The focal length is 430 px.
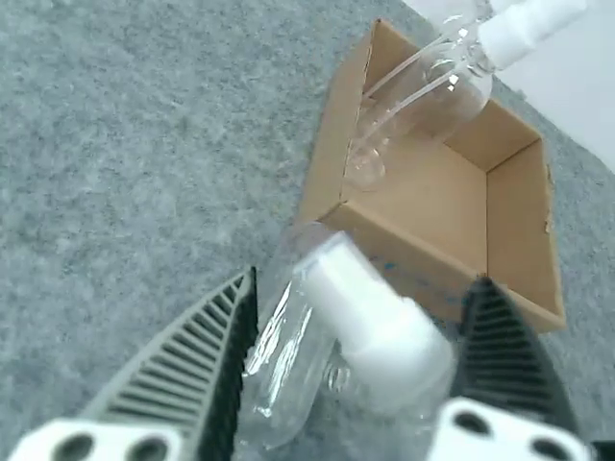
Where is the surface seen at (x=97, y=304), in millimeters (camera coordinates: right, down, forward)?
(-79, 27, 166)

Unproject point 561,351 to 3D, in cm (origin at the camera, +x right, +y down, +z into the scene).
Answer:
(17.3, 8.0, 29.6)

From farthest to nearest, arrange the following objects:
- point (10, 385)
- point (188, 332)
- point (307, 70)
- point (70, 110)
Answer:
point (307, 70), point (70, 110), point (10, 385), point (188, 332)

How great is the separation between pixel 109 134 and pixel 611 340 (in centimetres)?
36.1

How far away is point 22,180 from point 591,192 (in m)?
0.431

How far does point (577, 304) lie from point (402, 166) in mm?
168

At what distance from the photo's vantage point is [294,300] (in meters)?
0.200

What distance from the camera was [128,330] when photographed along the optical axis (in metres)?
0.167

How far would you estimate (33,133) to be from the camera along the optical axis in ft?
0.590

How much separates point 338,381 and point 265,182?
0.101 m

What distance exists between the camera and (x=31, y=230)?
0.166 meters

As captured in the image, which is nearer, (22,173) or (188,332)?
(188,332)

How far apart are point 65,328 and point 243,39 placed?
7.01 inches

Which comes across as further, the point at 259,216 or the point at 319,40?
the point at 319,40

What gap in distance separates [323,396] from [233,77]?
0.168 metres

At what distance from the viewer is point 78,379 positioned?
6.08 inches

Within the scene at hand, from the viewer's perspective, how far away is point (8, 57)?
187mm

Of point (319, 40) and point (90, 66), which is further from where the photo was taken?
point (319, 40)

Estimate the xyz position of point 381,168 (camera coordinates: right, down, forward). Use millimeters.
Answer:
(48, -42, 279)

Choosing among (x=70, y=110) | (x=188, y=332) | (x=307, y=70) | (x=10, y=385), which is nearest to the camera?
(x=188, y=332)

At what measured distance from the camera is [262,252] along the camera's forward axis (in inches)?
7.98

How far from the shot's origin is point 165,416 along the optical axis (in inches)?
3.18

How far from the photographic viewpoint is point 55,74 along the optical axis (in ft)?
0.633
